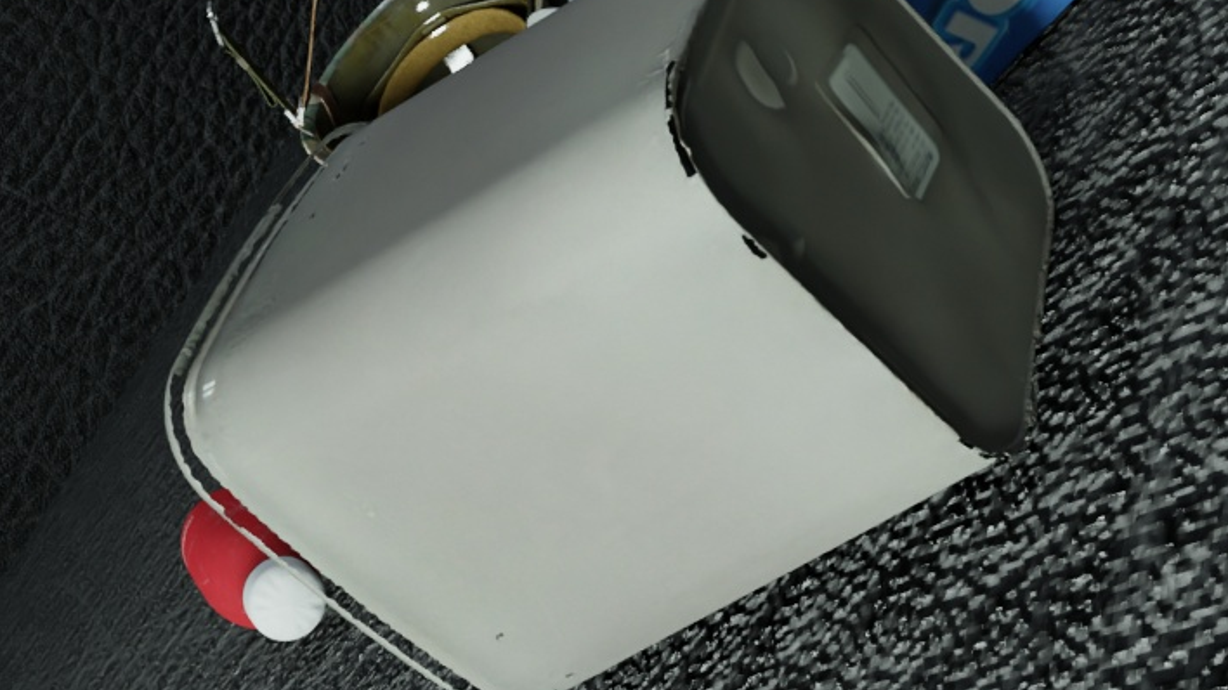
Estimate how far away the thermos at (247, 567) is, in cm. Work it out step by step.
Edges: (185, 517), (310, 633)
True size parallel to the image plane: about 10.6 cm
Size in pixels = sqrt((310 - 185)^2 + (633 - 517)^2) = 171 px
Focal length: about 1590 px
Distance from the camera = focal length * true size / size in pixels = 1590 * 10.6 / 171 = 98.6 cm
